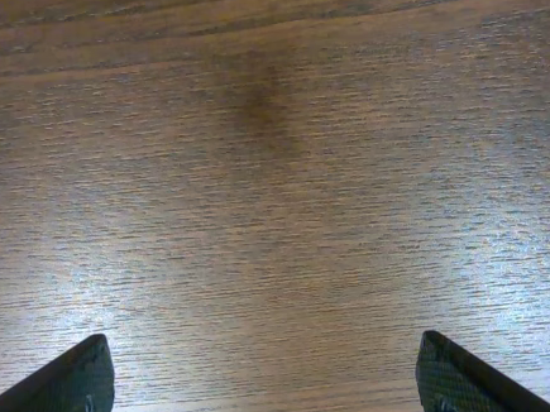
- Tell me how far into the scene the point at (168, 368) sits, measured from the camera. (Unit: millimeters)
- 164 mm
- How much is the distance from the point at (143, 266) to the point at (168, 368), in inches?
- 2.0 in
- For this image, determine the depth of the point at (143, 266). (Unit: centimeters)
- 14.0 cm
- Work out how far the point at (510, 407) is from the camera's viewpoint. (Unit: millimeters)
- 62 mm
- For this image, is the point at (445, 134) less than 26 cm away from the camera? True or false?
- true
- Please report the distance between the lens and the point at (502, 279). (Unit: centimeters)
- 13.8 cm
